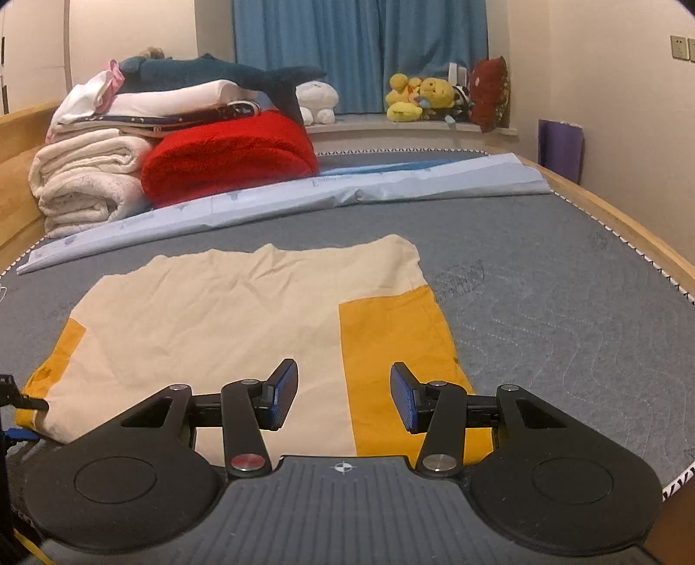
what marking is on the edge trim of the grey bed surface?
The trim has a black and white pattern running along it.
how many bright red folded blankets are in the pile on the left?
There is one bright red folded blanket in the pile.
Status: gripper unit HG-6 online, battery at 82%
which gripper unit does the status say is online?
The status says gripper unit HG-6 is online.
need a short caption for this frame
Gripper facing a cloth on a bed
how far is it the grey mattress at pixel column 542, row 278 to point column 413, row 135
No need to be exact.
109 cm.
